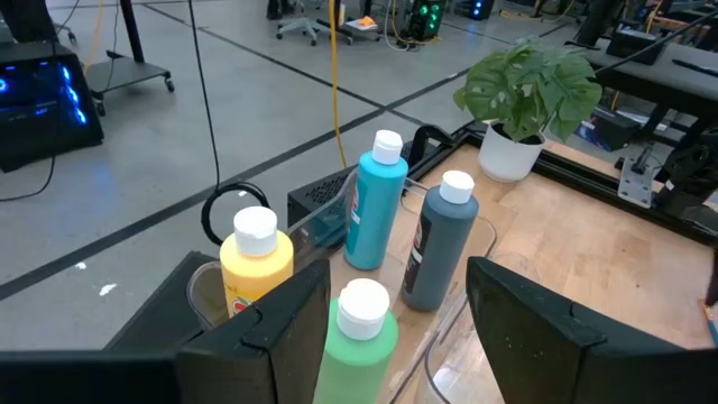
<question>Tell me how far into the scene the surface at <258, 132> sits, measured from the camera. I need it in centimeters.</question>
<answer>Looks like 234.9 centimeters.</answer>
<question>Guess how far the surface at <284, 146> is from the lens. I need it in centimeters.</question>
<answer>Looks like 227.0 centimeters.</answer>
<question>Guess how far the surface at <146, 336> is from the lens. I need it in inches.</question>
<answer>The depth is 28.2 inches.</answer>
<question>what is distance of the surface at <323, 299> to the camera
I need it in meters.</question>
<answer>I'd estimate 0.092 meters.</answer>
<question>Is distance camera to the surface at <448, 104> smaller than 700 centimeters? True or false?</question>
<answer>True</answer>
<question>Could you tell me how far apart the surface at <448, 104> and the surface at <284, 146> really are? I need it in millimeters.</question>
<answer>Roughly 1598 millimeters.</answer>
